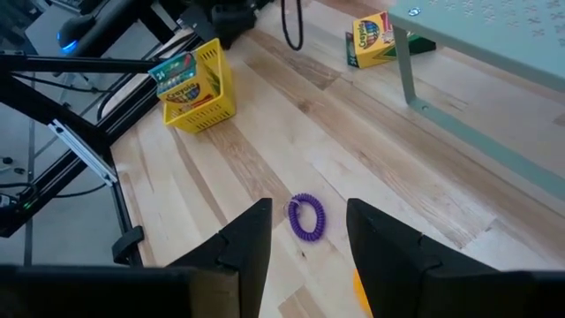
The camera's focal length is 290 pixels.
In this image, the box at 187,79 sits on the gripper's left.
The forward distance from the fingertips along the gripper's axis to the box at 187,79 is 354 mm.
